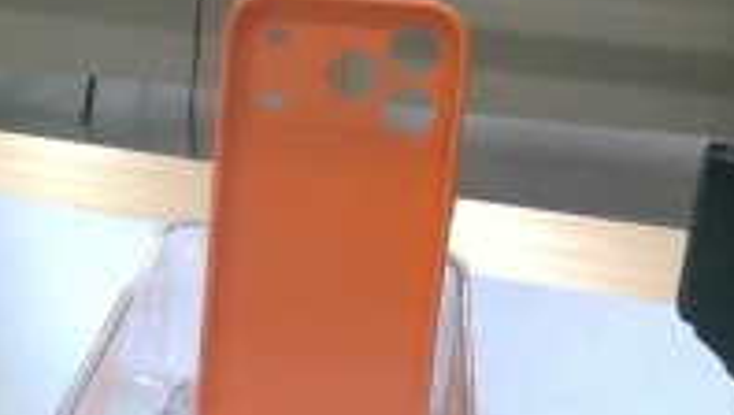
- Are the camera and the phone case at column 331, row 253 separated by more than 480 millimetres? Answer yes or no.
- no
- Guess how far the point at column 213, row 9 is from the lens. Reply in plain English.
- From the viewpoint of this photo, the point at column 213, row 9 is 1451 millimetres away.
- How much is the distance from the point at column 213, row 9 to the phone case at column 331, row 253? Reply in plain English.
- Between the point at column 213, row 9 and the phone case at column 331, row 253, the distance is 1277 millimetres.
